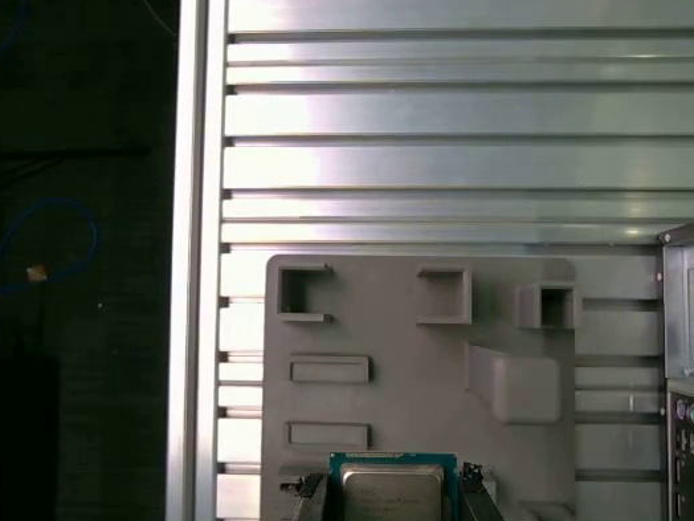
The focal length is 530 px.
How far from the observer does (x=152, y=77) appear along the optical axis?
1.34m

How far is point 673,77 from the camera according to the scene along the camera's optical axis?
38.0 cm

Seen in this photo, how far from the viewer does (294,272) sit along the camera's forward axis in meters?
0.36

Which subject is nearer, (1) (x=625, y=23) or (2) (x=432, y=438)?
(2) (x=432, y=438)

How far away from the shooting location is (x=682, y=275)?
1.158 ft

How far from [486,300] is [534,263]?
0.04 meters

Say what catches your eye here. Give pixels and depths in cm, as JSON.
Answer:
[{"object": "grey moulded fixture plate", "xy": [510, 310], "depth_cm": 36.4}, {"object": "cpu", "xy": [394, 517], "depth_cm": 14.1}]

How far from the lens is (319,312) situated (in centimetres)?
37.5

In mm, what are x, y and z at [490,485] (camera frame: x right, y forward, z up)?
(94, 330, -146)

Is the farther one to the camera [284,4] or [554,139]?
[284,4]

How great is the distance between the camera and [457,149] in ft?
1.27

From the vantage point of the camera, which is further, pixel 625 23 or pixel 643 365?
pixel 625 23

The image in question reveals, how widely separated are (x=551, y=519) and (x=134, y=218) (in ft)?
3.94

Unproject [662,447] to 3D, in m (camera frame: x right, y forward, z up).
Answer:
(0.222, 0.352, -0.131)

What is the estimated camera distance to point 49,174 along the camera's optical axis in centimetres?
133.6

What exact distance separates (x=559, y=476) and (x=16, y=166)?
4.714 ft

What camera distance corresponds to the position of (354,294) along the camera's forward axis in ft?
1.23

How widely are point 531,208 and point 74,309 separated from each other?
1.22 meters
